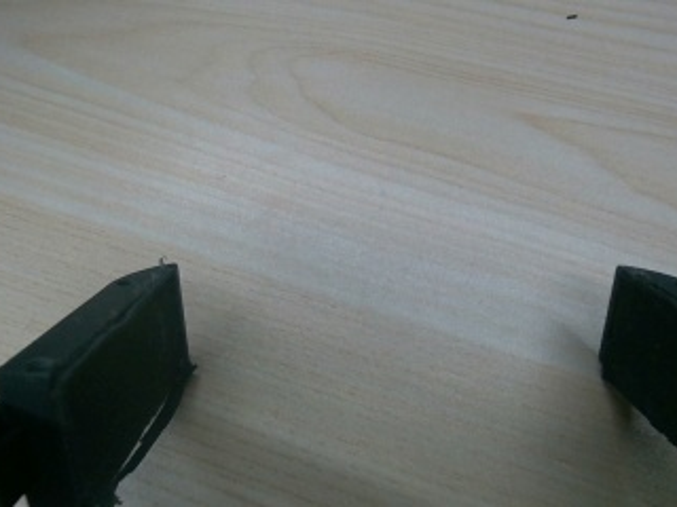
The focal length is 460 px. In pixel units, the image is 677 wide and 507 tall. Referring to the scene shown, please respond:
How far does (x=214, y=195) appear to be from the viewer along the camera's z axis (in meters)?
0.121

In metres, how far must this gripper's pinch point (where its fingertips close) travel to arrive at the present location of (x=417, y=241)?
0.012

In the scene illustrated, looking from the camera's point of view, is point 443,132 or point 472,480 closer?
point 472,480

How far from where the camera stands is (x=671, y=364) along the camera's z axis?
66 mm

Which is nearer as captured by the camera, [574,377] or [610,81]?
[574,377]

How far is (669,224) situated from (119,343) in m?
0.126

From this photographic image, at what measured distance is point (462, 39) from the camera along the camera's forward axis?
0.482 ft

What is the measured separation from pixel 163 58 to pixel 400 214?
0.092m

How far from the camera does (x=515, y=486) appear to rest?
0.087m

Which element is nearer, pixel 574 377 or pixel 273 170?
pixel 574 377

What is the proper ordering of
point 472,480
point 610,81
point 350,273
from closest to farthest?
point 472,480
point 350,273
point 610,81

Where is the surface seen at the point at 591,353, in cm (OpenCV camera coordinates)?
(5.5, 2.2, 9.9)

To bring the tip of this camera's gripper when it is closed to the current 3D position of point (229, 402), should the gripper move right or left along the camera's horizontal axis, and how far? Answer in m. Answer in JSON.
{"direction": "left", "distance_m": 0.035}

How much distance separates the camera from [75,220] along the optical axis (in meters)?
0.118

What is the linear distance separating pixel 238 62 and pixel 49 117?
0.187 ft

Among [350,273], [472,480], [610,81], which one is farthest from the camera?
[610,81]

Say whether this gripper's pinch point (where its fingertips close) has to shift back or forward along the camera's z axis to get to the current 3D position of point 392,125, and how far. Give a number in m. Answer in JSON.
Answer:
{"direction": "forward", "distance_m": 0.018}

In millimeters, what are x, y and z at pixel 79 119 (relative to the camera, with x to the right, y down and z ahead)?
(-75, -39, 134)

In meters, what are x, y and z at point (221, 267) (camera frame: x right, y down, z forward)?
(-0.028, 0.003, 0.111)

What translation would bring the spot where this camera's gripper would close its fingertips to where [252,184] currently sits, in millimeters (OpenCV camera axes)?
(-35, -25, 10)

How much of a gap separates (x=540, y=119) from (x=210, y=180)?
0.310 ft

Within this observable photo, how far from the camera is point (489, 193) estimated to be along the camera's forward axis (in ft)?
0.390

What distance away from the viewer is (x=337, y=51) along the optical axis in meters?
0.145

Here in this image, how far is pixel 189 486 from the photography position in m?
0.089

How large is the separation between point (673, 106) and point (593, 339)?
0.082 metres

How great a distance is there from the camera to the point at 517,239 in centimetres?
11.2

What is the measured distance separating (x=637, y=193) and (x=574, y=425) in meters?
0.065
